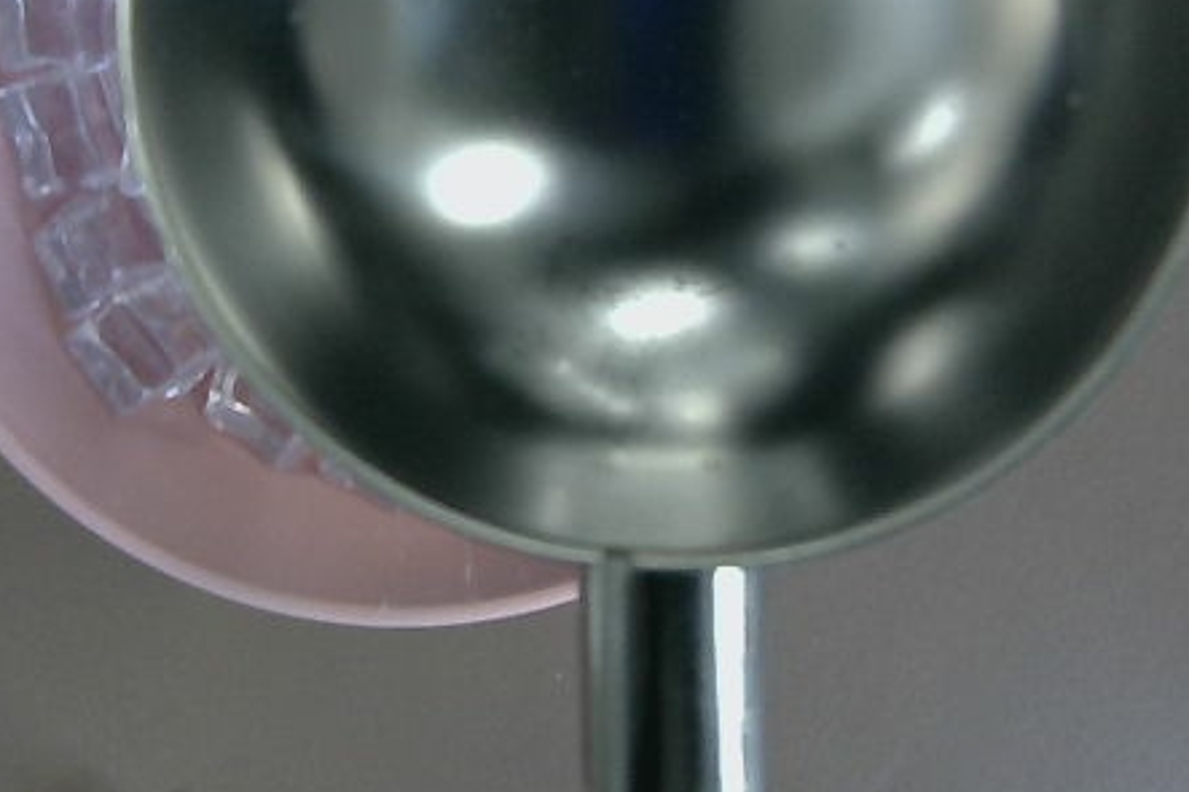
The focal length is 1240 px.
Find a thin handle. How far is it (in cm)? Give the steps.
Pixel: (672, 653)
Edges: (589, 723), (758, 721)
Size in pixels = √((758 - 589)² + (723 - 721)²) = 169 px
Actual size ≈ 1.5 cm
Depth = focal length · actual size / size in pixels = 1240 · 1.5 / 169 = 11.0 cm
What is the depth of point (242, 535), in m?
0.238
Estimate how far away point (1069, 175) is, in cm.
11.7
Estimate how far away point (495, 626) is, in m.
0.320
